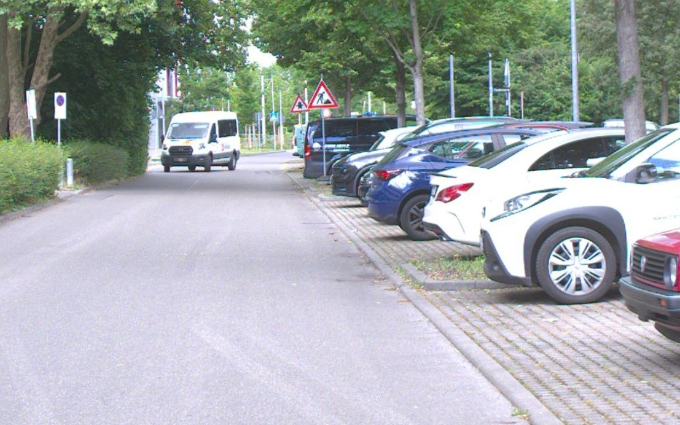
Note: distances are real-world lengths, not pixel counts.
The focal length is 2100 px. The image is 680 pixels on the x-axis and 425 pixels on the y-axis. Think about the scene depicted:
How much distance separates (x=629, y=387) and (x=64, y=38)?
48.6m

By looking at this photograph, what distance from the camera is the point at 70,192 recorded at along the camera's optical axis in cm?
4585

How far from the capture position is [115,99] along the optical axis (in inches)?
2744

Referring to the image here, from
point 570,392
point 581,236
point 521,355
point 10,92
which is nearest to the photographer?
point 570,392

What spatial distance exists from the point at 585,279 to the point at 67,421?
707 cm

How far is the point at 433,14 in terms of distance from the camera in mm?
46544

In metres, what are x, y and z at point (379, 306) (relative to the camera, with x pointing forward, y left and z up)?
(18.83, -0.36, -0.84)

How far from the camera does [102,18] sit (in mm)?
60999

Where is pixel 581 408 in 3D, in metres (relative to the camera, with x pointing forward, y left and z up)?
(11.64, -1.32, -1.06)

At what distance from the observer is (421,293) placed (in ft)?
66.4

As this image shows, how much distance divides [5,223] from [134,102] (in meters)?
33.8

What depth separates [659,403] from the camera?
11677 mm

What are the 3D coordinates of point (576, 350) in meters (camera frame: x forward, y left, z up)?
(14.53, -1.62, -0.94)

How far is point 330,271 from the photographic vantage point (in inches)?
938

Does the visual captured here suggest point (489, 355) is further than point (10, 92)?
No

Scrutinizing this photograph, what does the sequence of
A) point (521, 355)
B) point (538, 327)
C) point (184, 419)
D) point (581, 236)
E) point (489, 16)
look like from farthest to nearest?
point (489, 16) → point (581, 236) → point (538, 327) → point (521, 355) → point (184, 419)

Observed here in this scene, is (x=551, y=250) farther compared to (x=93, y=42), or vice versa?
(x=93, y=42)

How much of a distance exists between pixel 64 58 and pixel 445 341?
149 ft

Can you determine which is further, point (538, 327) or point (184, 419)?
point (538, 327)

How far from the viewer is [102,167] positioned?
185 feet

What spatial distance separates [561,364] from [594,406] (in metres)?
2.12

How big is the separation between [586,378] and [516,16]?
42.5 m

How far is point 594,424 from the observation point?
36.2 feet
